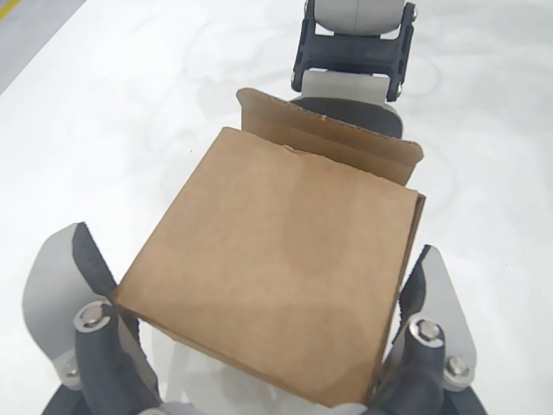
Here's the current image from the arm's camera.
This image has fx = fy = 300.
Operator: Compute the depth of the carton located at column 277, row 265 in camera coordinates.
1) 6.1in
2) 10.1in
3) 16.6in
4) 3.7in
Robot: 4
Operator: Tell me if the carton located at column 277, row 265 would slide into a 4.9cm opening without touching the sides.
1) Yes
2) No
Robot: 2
